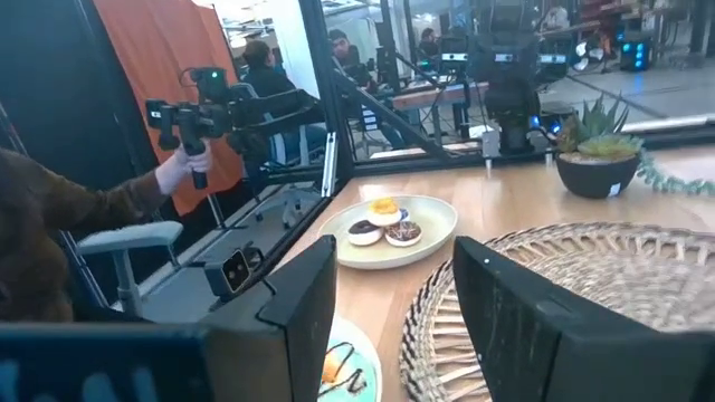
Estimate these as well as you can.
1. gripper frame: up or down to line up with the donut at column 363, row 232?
Move down.
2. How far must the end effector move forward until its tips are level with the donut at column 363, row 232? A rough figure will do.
Looks like 14 inches.
